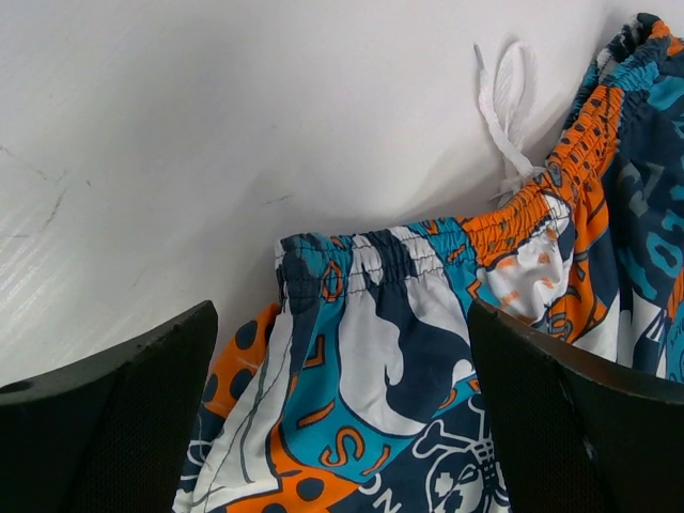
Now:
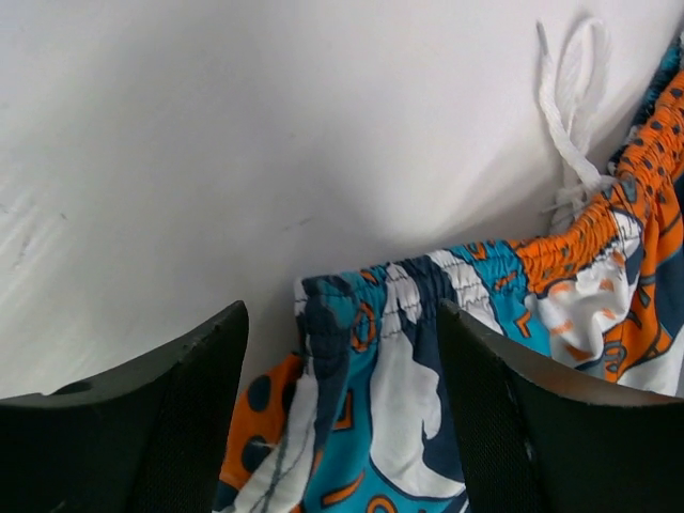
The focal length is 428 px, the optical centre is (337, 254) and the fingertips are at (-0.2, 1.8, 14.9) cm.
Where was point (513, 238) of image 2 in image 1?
[460, 215]
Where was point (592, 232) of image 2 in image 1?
[526, 210]
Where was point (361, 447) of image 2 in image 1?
[331, 380]
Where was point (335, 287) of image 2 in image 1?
[308, 242]
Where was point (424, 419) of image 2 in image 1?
[387, 364]
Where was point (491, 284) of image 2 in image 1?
[444, 256]
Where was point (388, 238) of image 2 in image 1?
[355, 216]
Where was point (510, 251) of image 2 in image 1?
[457, 226]
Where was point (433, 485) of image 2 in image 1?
[397, 425]
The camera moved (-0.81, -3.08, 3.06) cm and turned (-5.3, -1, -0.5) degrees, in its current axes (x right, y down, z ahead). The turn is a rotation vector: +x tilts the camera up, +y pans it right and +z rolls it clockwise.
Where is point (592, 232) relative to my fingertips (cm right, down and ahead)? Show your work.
Match in image 1: (526, 210)
Lens distortion: small
Without the rotation = (526, 210) rotated by (5.3, 1, 0.5) degrees = (538, 171)
Shift in y = 171 - 232 = -61 px
Pixels from centre = 171 - 254 = -83 px
Depth = (focal length * move down - pixels from centre * move ahead) / shift = (428 * (-3.08) - (-83) * 3.06) / (-61) = (-1318.24 - (-253.98)) / (-61) = -1064.26 / (-61) = 17.4 cm
Right of the camera: about 10.5 cm
Down from the camera: about -0.9 cm
From the fingertips = (right, down, depth) - fingertips = (10.5, -0.9, 17.4) - (-0.2, 1.8, 14.9) = (10.7, -2.7, 2.5) cm
Between the fingers? no
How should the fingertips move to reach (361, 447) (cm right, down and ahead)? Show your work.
Match in image 1: (331, 380)
Lens distortion: small
Without the rotation = (331, 380) rotated by (5.3, 1, 0.5) degrees = (338, 338)
Shift in y = 338 - 447 = -109 px
Pixels from centre = 338 - 254 = 84 px
Depth = (focal length * move down - pixels from centre * move ahead) / shift = (428 * (-3.08) - 84 * 3.06) / (-109) = (-1318.24 - 257.04) / (-109) = -1575.28 / (-109) = 14.5 cm
Right of the camera = (x - centre x) * depth / focal length = (361 - 337) * 14.5 / 428 = 0.8 cm
Down from the camera = (y - centre y) * depth / focal length = (447 - 254) * 14.5 / 428 = 6.5 cm
From the fingertips = (right, down, depth) - fingertips = (0.8, 6.5, 14.5) - (-0.2, 1.8, 14.9) = (1.0, 4.7, -0.4) cm
Between the fingers? no
